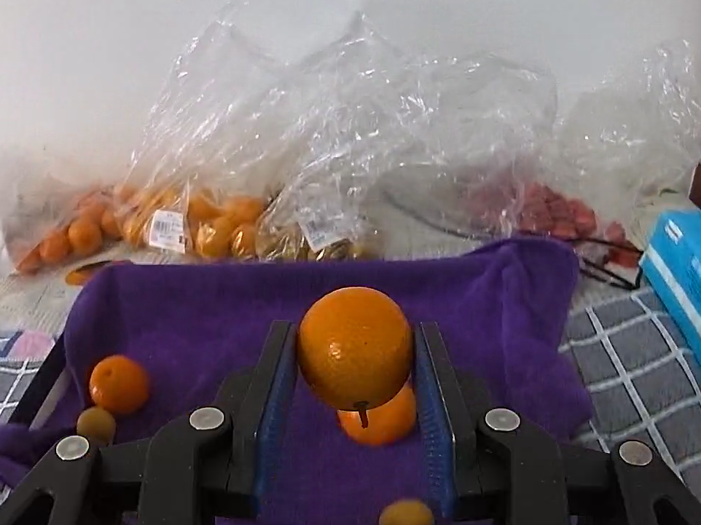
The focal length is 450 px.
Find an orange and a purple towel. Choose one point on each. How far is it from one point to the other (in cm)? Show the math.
Orange: at (355, 354), depth ≈ 10.4 cm
Purple towel: at (194, 324), depth ≈ 32.6 cm
Offset across the image ≈ 13.4 cm
Depth offset = 32.6 − 10.4 = 22.2 cm
Distance = √(offset across the image² + depth offset²) = √(13.4² + 22.2²) = 25.9 cm
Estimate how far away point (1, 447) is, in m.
0.18
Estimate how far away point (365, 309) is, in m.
0.11
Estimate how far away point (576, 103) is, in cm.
42.0
